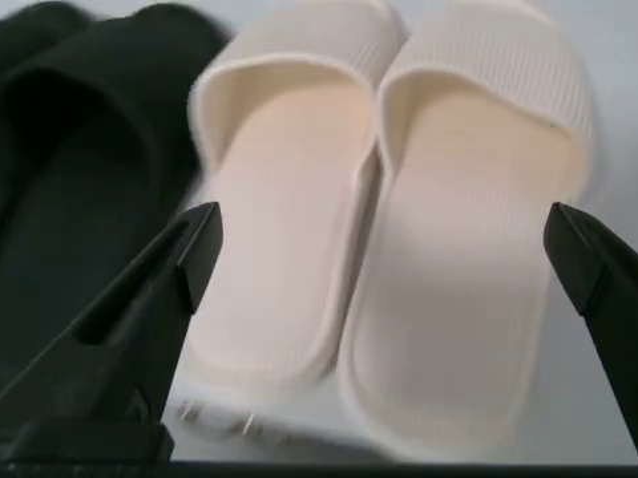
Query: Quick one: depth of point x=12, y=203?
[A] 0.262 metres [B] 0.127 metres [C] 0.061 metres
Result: [A]
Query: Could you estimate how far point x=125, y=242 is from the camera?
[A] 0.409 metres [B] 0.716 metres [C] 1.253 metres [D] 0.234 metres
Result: [D]
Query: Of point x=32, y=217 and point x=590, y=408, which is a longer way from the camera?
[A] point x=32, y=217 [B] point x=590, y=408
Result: [A]
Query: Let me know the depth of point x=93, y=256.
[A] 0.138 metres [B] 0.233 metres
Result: [B]
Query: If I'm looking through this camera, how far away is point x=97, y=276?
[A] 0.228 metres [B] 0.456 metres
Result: [A]
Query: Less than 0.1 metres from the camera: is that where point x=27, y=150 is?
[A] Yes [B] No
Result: [B]
